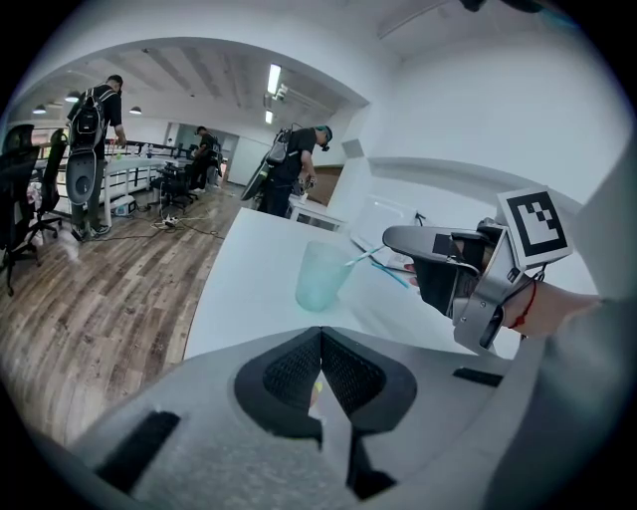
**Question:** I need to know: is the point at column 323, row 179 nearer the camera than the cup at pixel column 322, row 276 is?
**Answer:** no

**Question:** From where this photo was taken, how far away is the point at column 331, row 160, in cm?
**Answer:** approximately 228 cm

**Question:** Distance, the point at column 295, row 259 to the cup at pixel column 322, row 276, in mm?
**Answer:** approximately 180 mm

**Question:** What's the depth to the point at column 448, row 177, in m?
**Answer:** approximately 0.82 m

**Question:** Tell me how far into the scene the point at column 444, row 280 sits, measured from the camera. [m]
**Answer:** approximately 0.14 m

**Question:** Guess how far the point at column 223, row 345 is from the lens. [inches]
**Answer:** approximately 5 in

